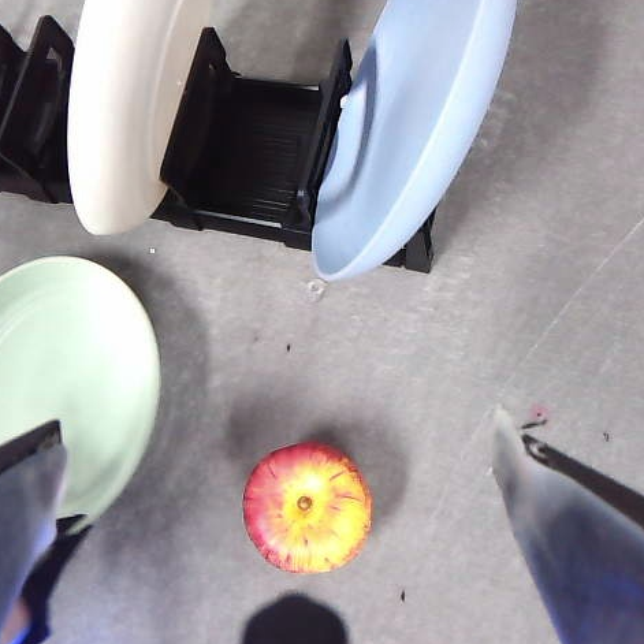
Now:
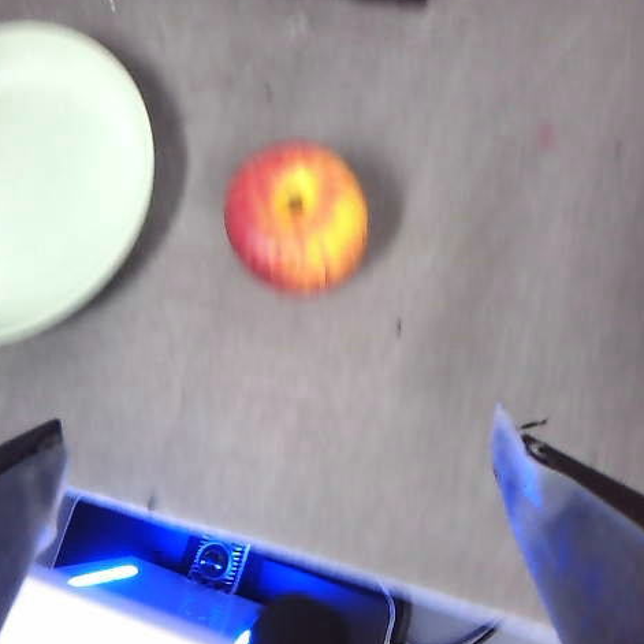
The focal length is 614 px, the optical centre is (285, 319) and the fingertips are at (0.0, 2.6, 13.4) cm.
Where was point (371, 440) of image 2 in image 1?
out of view
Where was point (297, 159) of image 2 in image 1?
[306, 466]
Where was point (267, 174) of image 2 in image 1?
[280, 476]
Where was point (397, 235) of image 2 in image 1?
[402, 506]
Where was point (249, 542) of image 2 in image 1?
out of view
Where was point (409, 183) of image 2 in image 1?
[413, 453]
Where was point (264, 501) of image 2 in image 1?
out of view
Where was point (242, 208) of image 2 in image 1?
[258, 506]
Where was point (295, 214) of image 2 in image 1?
[305, 512]
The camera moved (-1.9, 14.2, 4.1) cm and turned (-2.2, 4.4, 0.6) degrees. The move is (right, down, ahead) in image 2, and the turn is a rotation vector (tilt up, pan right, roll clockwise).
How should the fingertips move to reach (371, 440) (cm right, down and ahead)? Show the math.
In image 1: out of view, so can't triangulate
Depth by eye ≈ 32.1 cm
Right of the camera = (x - centre x) × depth / focal length = (371 - 285) × 32.1 / 614 = 4.5 cm
Down from the camera = (y - centre y) × depth / focal length = (440 - 319) × 32.1 / 614 = 6.3 cm
Offset = (right, down, depth) - fingertips = (4.5, 6.3, 32.1) - (0.0, 2.6, 13.4) = (4.5, 3.7, 18.7) cm
Between the fingers? no
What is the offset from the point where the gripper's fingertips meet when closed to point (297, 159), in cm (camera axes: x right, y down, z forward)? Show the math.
In image 1: (306, 466)
Lens distortion: small
Corrected for the turn = (306, 466) rotated by (2.2, -4.4, -0.6) degrees = (260, 441)
Parallax in y = 441 - 159 = 282 px
Pixels from centre = 441 - 319 = 122 px
Depth = (focal length × move down - pixels from centre × move ahead) / parallax = (614 × 14.2 - 122 × 4.1) / 282 = (8718.8 - 500.2) / 282 = 8218.6 / 282 = 29.1 cm
Right of the camera = (x - centre x) × depth / focal length = (297 - 285) × 29.1 / 614 = 0.6 cm
Down from the camera = (y - centre y) × depth / focal length = (159 - 319) × 29.1 / 614 = -7.6 cm
Offset = (right, down, depth) - fingertips = (0.6, -7.6, 29.1) - (0.0, 2.6, 13.4) = (0.6, -10.2, 15.7) cm
Between the fingers? no
